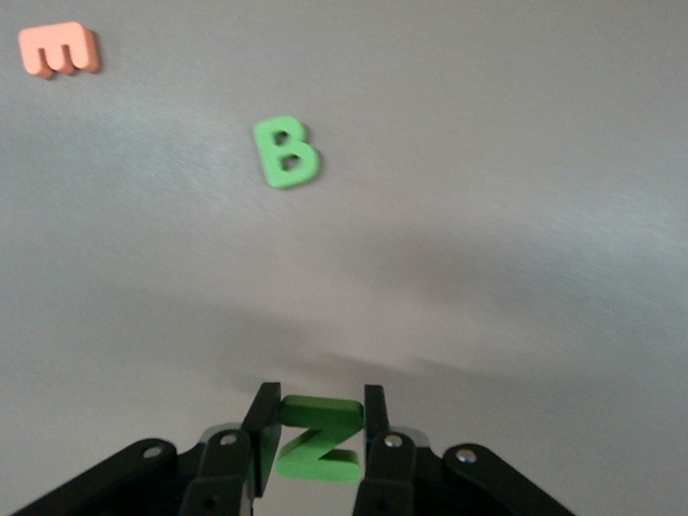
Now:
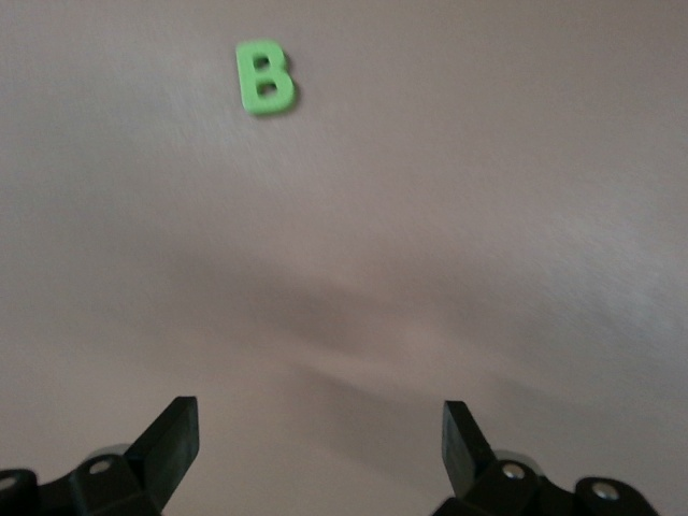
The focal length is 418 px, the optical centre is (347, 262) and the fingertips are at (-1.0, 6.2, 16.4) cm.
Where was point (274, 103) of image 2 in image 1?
[300, 175]
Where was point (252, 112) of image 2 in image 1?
[278, 186]
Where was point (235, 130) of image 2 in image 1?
[262, 205]
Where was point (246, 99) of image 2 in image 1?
[271, 175]
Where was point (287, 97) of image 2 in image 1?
[312, 167]
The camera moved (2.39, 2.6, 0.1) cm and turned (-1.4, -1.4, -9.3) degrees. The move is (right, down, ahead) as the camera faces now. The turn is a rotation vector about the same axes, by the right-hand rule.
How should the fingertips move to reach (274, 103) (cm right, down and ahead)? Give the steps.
Match in image 1: (300, 175)
Lens distortion: small
Without the rotation = (300, 175) rotated by (1.4, 1.4, 9.3) degrees = (326, 159)
Shift in y = 159 - 103 = 56 px
Pixels from centre = 159 - 262 = -103 px
Depth = (focal length * move down - pixels from centre * move ahead) / shift = (418 * 2.6 - (-103) * 0.1) / 56 = (1086.8 - (-10.3)) / 56 = 1097.1 / 56 = 19.6 cm
Right of the camera = (x - centre x) * depth / focal length = (274 - 347) * 19.6 / 418 = -3.4 cm
Down from the camera = (y - centre y) * depth / focal length = (103 - 262) * 19.6 / 418 = -7.5 cm
Offset = (right, down, depth) - fingertips = (-3.4, -7.5, 19.6) - (-1.0, 6.2, 16.4) = (-2.4, -13.7, 3.2) cm
Between the fingers? no
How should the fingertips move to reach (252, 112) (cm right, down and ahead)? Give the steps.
Match in image 1: (278, 186)
Lens distortion: small
Without the rotation = (278, 186) rotated by (1.4, 1.4, 9.3) degrees = (302, 166)
Shift in y = 166 - 112 = 54 px
Pixels from centre = 166 - 262 = -96 px
Depth = (focal length * move down - pixels from centre * move ahead) / shift = (418 * 2.6 - (-96) * 0.1) / 54 = (1086.8 - (-9.6)) / 54 = 1096.4 / 54 = 20.3 cm
Right of the camera = (x - centre x) * depth / focal length = (252 - 347) * 20.3 / 418 = -4.6 cm
Down from the camera = (y - centre y) * depth / focal length = (112 - 262) * 20.3 / 418 = -7.3 cm
Offset = (right, down, depth) - fingertips = (-4.6, -7.3, 20.3) - (-1.0, 6.2, 16.4) = (-3.6, -13.5, 3.9) cm
Between the fingers? no
